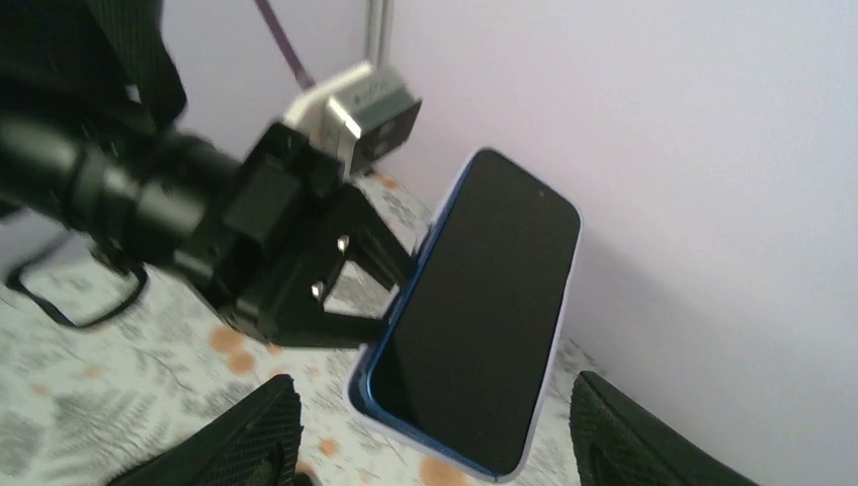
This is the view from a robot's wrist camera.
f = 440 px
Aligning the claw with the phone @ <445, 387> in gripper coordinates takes 2 millimeters right and 46 millimeters down.
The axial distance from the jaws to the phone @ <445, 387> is 53 millimeters.
